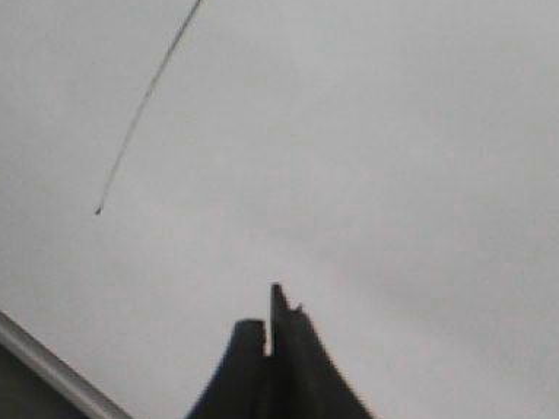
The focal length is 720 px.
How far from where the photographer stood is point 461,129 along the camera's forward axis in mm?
309

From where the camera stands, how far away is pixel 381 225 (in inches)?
13.06

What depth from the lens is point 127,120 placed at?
39.2 cm

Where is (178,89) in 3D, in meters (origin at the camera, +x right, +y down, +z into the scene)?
(-0.053, -0.063, 0.374)

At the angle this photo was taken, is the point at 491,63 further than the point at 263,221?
No

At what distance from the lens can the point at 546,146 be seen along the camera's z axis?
293 millimetres

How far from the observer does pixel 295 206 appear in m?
0.352

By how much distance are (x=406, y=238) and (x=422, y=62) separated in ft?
0.259

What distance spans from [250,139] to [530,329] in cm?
15.6

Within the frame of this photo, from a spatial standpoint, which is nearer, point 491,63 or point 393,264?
point 491,63

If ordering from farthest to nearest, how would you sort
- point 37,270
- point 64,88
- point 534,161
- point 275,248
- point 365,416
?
1. point 37,270
2. point 64,88
3. point 275,248
4. point 534,161
5. point 365,416

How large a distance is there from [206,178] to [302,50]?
8.5 centimetres

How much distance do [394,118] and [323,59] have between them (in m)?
0.045

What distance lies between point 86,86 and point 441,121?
0.202 metres

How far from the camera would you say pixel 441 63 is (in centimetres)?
30.9

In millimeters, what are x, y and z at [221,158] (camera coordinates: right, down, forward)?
(-30, -26, 368)

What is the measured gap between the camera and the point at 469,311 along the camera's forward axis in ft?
1.040

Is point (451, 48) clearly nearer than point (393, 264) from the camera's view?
Yes

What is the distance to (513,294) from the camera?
1.008ft

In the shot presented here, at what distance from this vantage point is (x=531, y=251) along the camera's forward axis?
0.989ft

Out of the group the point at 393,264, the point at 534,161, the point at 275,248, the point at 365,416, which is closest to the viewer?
the point at 365,416

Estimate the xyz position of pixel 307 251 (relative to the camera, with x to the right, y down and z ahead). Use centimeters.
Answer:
(1.4, 2.1, 35.2)
